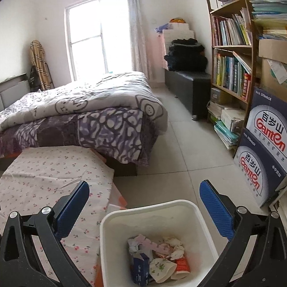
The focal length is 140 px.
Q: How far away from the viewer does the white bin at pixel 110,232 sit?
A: The camera sees the white bin at pixel 110,232 at a depth of 26.7 centimeters.
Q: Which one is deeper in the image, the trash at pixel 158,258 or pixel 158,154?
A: Comparing the trash at pixel 158,258 and pixel 158,154, the more distant object is pixel 158,154.
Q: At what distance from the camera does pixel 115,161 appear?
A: Relative to the camera, pixel 115,161 sits at a depth of 65.3 centimeters.
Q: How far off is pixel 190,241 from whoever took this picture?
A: The camera sees pixel 190,241 at a depth of 29.0 centimeters.
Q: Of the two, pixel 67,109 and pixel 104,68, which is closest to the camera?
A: Of the two, pixel 67,109 and pixel 104,68, the one nearest the camera is pixel 67,109.
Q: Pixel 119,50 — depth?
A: The z-distance from the camera to pixel 119,50 is 201.3 centimeters.
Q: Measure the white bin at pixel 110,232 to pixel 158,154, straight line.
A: The real-world distance between the white bin at pixel 110,232 and pixel 158,154 is approximately 61.0 centimeters.
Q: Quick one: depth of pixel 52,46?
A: In camera coordinates, pixel 52,46 has a depth of 172.8 centimeters.
